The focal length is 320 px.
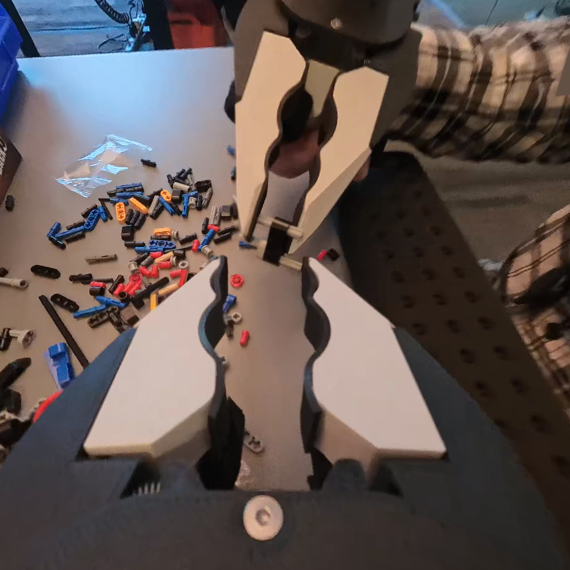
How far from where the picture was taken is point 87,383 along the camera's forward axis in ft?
0.238

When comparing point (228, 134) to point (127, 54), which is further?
point (127, 54)

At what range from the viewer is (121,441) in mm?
61

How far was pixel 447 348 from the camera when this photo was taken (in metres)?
0.214

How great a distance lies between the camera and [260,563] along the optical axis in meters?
0.043

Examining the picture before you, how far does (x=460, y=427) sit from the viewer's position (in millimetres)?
68

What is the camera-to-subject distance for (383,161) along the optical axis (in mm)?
319

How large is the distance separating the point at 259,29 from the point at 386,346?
0.545ft

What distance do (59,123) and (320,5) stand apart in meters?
0.344

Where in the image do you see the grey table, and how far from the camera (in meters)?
[141,99], 0.396 meters

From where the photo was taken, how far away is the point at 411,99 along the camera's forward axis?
27.4cm

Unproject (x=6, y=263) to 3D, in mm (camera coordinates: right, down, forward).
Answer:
(-231, -18, 251)

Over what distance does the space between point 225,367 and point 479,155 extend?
323mm

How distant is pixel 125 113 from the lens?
0.377m

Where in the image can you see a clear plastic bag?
(103, 170)

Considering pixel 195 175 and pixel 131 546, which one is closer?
pixel 131 546

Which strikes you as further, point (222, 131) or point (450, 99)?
point (222, 131)

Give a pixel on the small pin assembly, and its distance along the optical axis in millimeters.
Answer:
[277,239], 152 millimeters

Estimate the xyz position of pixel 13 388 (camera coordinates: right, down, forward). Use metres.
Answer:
(-0.180, 0.068, 0.198)

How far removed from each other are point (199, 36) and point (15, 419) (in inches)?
76.67
